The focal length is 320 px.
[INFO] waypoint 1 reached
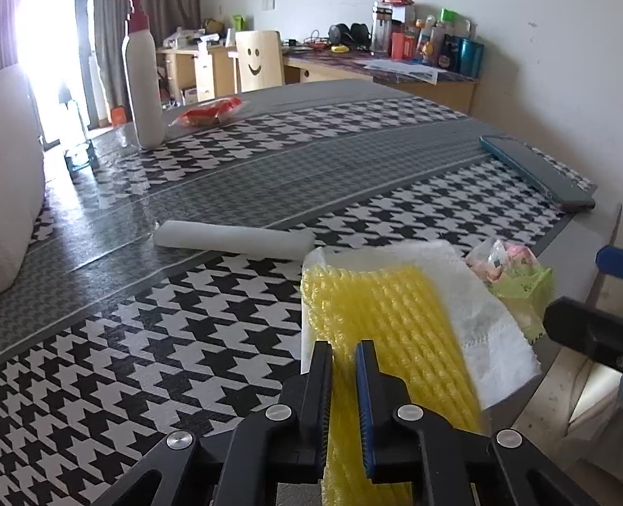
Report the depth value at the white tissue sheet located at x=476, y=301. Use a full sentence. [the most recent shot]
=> The depth of the white tissue sheet located at x=476, y=301 is 136mm.
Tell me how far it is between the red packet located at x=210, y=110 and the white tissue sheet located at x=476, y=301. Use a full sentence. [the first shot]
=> The segment joining the red packet located at x=210, y=110 and the white tissue sheet located at x=476, y=301 has a length of 377mm.
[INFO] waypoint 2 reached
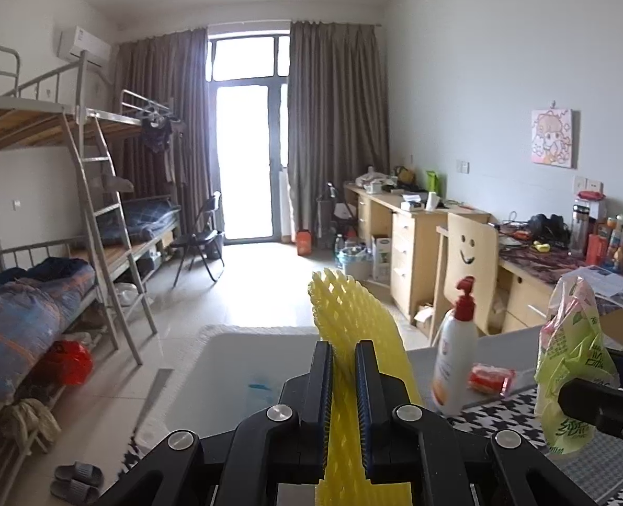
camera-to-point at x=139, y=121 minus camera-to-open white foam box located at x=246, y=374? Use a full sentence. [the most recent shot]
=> The difference in camera distance, the point at x=139, y=121 minus the open white foam box located at x=246, y=374, is 1949mm.
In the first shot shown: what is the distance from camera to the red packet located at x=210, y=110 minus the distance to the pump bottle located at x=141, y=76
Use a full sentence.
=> The front-to-back separation from the pump bottle located at x=141, y=76 back to the red packet located at x=210, y=110 is 88mm.
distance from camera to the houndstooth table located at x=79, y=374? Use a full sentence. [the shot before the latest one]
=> The houndstooth table located at x=79, y=374 has a depth from the camera of 128mm.
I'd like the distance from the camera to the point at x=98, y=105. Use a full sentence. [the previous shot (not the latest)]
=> The point at x=98, y=105 lies at roughly 2721mm from the camera.
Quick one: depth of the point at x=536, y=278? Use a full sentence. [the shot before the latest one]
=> The scene depth at the point at x=536, y=278 is 127mm.
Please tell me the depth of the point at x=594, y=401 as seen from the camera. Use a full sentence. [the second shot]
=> The picture puts the point at x=594, y=401 at a depth of 82mm.
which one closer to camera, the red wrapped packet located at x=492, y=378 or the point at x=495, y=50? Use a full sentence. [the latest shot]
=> Of the red wrapped packet located at x=492, y=378 and the point at x=495, y=50, the lower depth value goes to the red wrapped packet located at x=492, y=378.
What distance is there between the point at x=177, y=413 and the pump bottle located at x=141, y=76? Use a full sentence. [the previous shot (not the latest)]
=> The segment joining the point at x=177, y=413 and the pump bottle located at x=141, y=76 has a length of 340mm.
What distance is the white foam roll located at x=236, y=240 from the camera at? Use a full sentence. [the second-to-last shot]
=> From the lens, the white foam roll located at x=236, y=240 is about 192mm away.
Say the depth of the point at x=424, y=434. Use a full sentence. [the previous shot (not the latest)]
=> The point at x=424, y=434 appears at a camera distance of 65mm.
